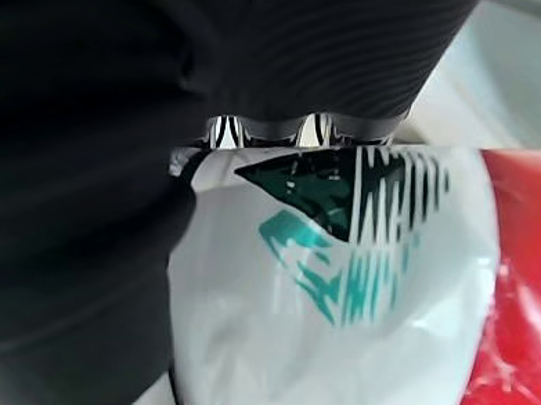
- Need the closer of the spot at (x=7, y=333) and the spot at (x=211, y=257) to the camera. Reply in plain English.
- Of the spot at (x=7, y=333) and the spot at (x=211, y=257), the one in front from the camera's view is the spot at (x=7, y=333).
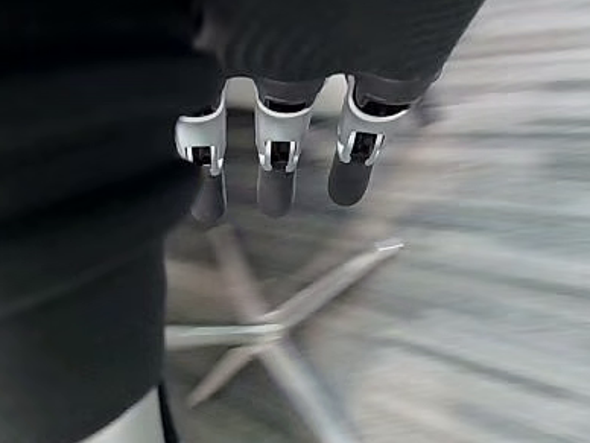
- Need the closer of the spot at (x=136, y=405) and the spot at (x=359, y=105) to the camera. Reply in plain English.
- Of the spot at (x=136, y=405) and the spot at (x=359, y=105), the one in front from the camera's view is the spot at (x=136, y=405).
